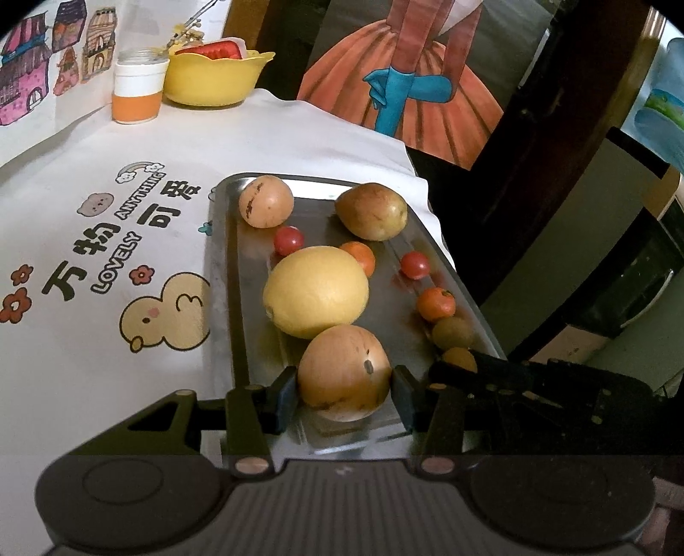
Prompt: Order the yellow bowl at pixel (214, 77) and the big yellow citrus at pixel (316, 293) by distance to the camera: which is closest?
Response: the big yellow citrus

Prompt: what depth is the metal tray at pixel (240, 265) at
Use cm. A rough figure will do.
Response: 23 cm

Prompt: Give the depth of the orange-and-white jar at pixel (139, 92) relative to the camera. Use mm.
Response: 303 mm

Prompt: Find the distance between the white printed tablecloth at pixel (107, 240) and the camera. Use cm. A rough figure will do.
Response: 20 cm

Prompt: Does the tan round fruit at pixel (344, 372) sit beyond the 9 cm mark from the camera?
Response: yes

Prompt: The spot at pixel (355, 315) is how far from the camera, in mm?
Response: 179 mm

